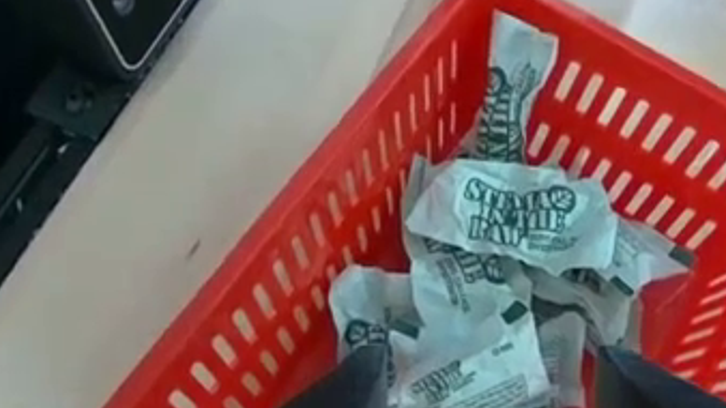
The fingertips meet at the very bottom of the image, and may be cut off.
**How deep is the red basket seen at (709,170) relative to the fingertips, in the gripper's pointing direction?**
0.091 metres

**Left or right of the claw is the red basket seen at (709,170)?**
Right

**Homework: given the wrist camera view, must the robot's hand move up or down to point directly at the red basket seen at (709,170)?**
Up

